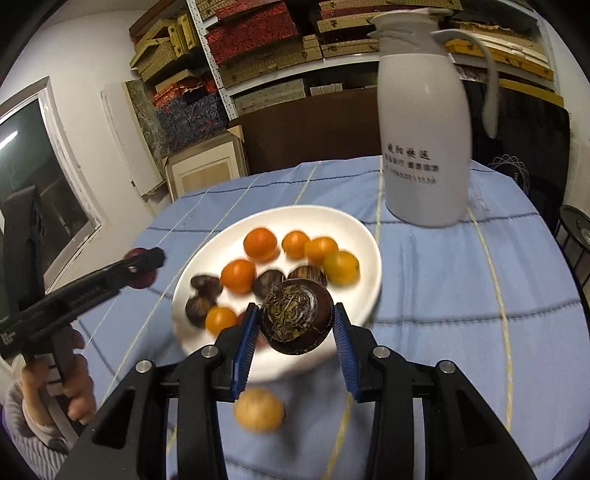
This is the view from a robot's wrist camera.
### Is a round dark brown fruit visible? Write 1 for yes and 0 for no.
1

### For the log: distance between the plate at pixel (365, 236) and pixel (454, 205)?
Approximately 144 mm

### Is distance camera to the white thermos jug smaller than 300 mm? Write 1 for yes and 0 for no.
1

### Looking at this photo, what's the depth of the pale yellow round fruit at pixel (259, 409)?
Approximately 146 mm

